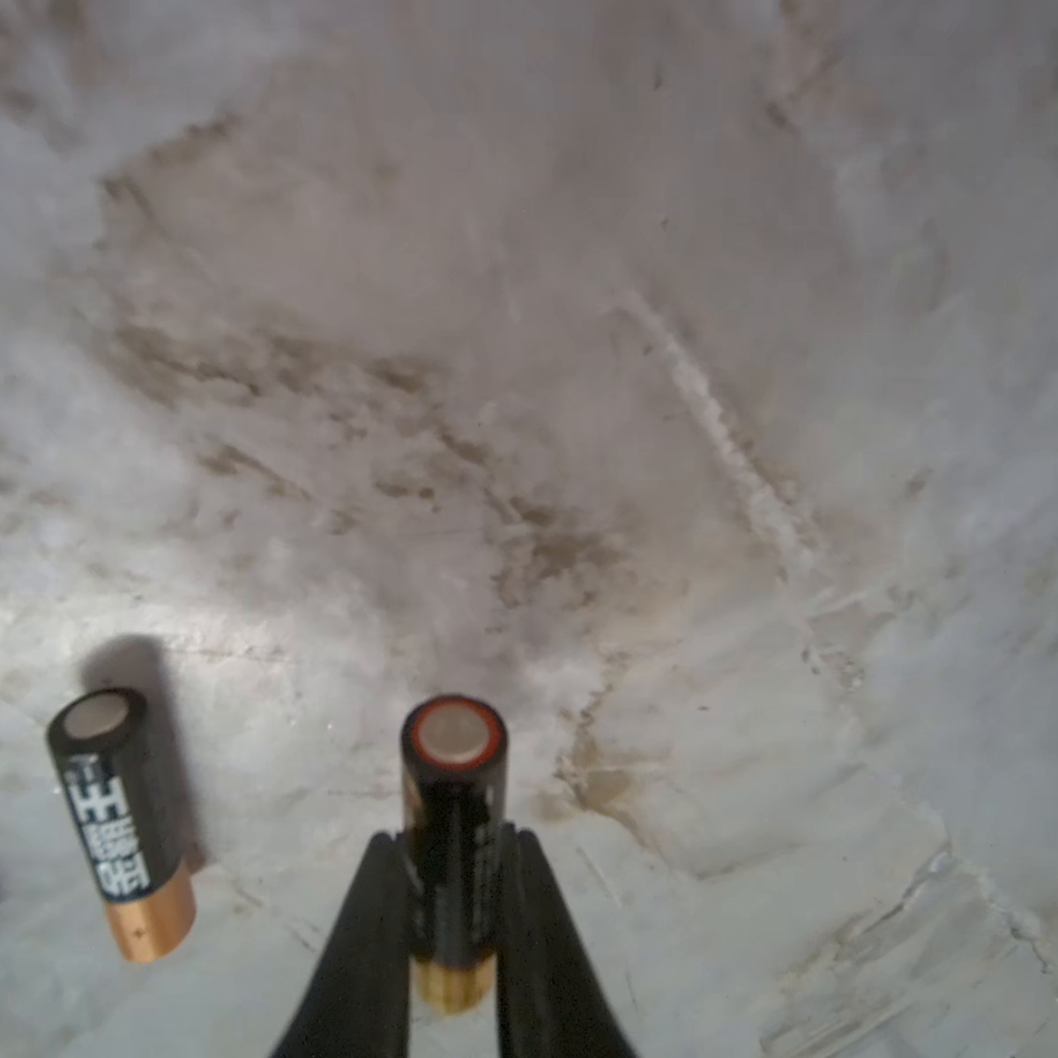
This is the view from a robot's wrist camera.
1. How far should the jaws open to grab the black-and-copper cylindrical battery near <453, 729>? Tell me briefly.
Looks like 0.011 m.
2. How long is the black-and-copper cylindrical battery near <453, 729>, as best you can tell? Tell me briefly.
I'd guess 0.044 m.
